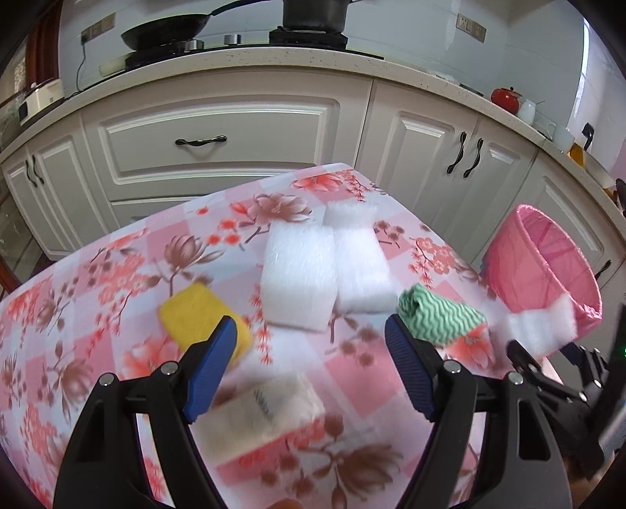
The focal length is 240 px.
3D dist the pink floral cloth near (155,255) to the green zigzag cloth near (438,320): 284 millimetres
shallower of the green zigzag cloth near (438,320) and the pink floral cloth near (155,255): the green zigzag cloth
the white foam block near (298,278) span: 79 millimetres
the white foam block near (298,278) grasp width: 51 millimetres
